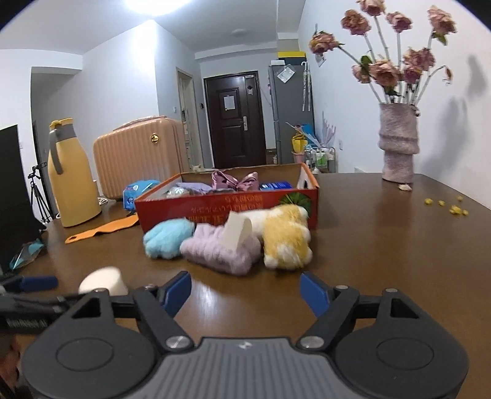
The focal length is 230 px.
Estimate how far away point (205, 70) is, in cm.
401.1
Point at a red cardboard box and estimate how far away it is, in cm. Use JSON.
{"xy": [154, 208], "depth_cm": 38.0}
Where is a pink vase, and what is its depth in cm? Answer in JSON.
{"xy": [398, 133], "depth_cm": 49.4}
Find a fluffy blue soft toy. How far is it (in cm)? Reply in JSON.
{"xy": [162, 241], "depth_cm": 31.4}
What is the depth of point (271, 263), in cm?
25.3
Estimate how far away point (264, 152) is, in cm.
466.0
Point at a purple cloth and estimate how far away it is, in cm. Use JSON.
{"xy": [203, 248], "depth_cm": 27.4}
